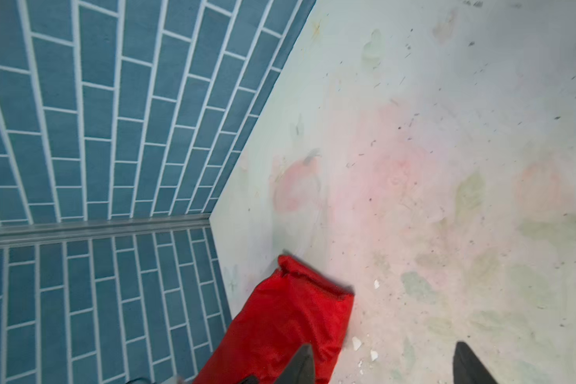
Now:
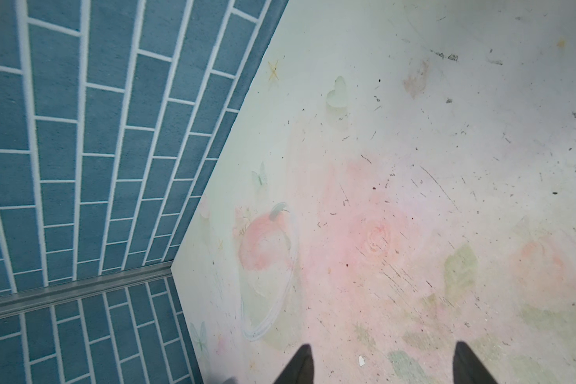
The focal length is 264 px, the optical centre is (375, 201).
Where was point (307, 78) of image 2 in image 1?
[346, 34]
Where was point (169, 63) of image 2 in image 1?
[229, 18]
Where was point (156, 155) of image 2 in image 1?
[208, 105]
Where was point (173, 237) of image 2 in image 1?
[213, 190]
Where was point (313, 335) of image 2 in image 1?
[335, 265]
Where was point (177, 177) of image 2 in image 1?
[223, 130]
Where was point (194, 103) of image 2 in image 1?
[245, 59]
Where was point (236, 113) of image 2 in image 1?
[278, 72]
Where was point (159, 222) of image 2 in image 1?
[204, 172]
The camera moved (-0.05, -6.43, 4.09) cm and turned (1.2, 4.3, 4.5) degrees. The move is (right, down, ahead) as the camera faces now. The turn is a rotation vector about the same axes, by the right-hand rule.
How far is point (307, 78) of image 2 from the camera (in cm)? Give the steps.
In image 1: (346, 34)
Lens distortion: small, but non-square pixels can throw off triangulation
Estimated depth ≈ 33.4 cm
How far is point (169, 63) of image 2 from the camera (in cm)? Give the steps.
In image 1: (229, 18)
Lens distortion: small, but non-square pixels can throw off triangulation
Estimated depth ≈ 35.5 cm
